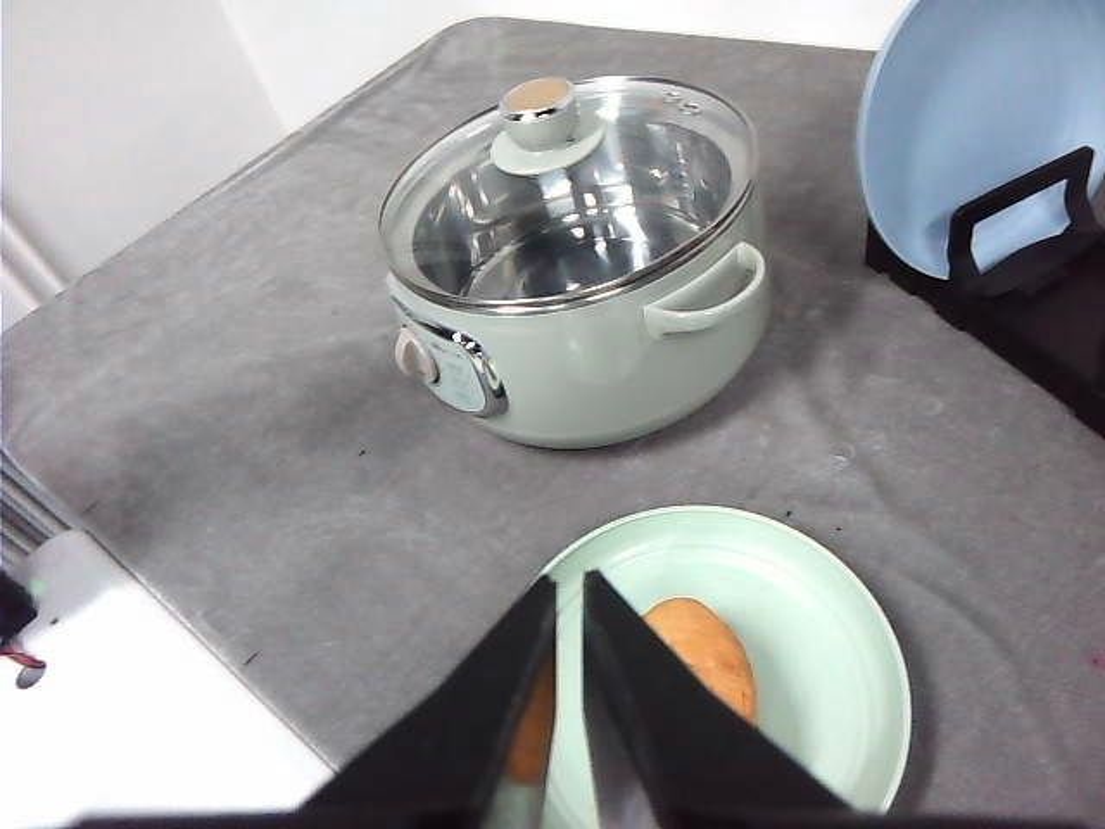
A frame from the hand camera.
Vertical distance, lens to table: 39.4 cm
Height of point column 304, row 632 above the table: 0.0 cm
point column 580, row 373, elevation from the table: 8.9 cm
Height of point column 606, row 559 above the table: 1.7 cm
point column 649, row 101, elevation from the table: 14.1 cm
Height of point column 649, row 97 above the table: 14.3 cm
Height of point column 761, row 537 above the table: 1.9 cm
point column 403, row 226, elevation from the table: 13.0 cm
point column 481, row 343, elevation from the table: 11.2 cm
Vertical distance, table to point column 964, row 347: 0.0 cm
